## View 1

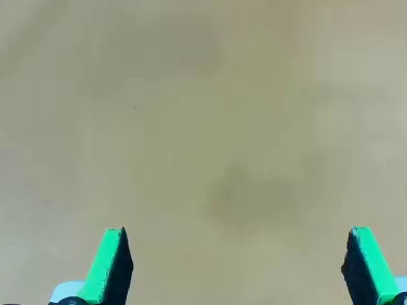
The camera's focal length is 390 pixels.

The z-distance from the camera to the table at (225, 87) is 30.9 cm.
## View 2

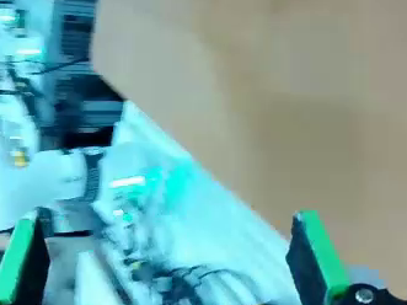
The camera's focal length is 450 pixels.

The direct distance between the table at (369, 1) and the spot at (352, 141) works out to 14.6 cm.
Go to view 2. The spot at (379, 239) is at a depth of 41.7 cm.
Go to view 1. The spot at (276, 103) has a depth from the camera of 31.0 cm.
